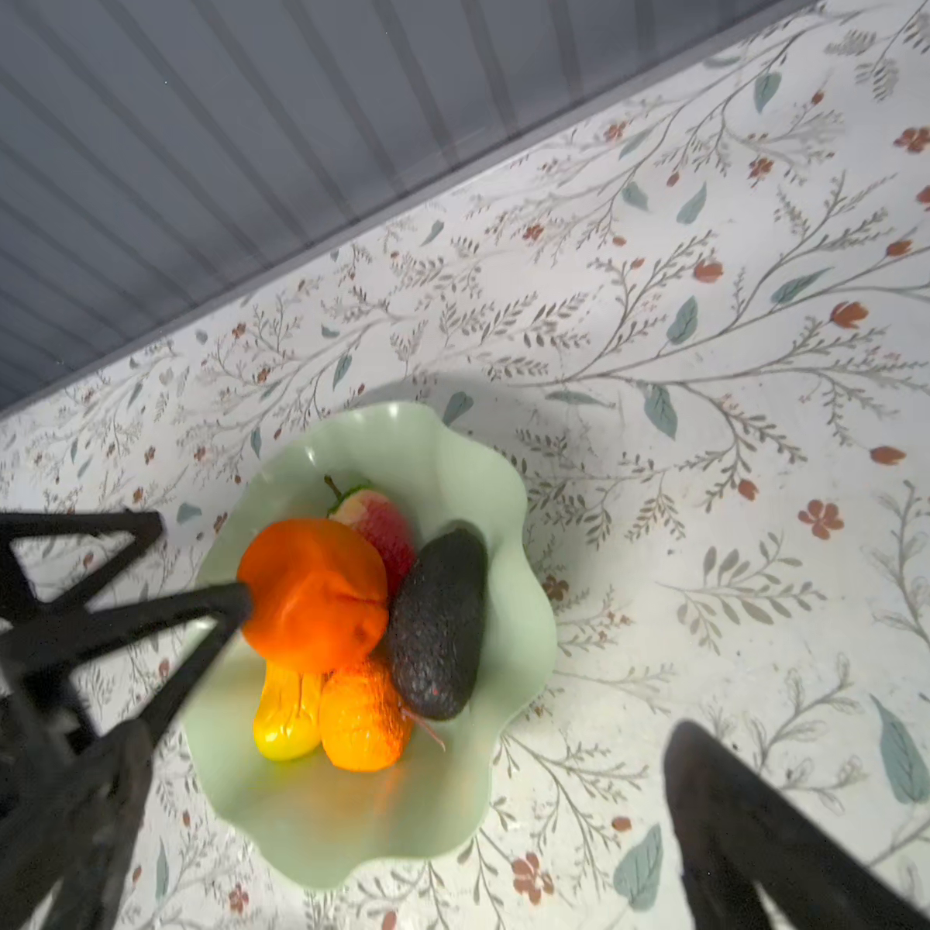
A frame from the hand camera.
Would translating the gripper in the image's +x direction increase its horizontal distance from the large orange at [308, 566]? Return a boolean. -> true
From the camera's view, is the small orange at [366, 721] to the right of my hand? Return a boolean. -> false
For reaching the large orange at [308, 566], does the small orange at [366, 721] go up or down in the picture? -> up
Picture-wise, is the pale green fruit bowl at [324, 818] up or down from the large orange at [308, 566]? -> down
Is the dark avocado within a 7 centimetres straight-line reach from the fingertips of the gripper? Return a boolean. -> false
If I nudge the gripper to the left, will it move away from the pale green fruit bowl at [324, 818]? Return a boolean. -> false
